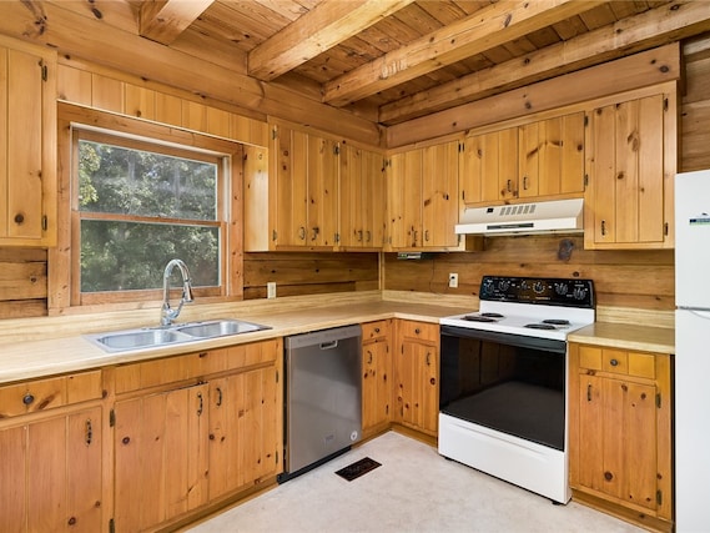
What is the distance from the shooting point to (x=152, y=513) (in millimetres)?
1829

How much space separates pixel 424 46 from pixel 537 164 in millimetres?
1043

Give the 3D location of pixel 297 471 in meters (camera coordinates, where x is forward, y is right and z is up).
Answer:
(2.46, -0.35, -1.24)

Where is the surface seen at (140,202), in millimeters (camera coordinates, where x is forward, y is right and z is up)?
(2440, -1318, 390)

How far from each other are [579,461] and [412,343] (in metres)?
1.18

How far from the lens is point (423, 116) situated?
3.36 meters

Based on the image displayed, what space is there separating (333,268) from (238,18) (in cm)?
195

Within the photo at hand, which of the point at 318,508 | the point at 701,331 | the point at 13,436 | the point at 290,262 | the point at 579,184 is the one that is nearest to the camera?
the point at 13,436

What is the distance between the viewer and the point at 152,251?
2.50m

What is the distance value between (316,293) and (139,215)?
1.45 meters

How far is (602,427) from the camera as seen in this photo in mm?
2184

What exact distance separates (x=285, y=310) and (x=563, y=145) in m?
2.19

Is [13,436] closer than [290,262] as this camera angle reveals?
Yes

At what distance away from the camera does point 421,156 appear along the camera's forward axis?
331cm

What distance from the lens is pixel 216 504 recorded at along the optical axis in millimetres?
2104

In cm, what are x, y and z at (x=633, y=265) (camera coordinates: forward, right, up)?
(257, 171, 1)

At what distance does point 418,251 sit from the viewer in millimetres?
3343

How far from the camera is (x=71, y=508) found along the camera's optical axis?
5.24 feet

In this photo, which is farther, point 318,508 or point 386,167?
point 386,167

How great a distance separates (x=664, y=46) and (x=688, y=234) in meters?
1.15

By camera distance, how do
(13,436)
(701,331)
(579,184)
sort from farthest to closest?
(579,184) > (701,331) > (13,436)

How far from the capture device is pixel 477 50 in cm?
229

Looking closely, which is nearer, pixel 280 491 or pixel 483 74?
pixel 280 491
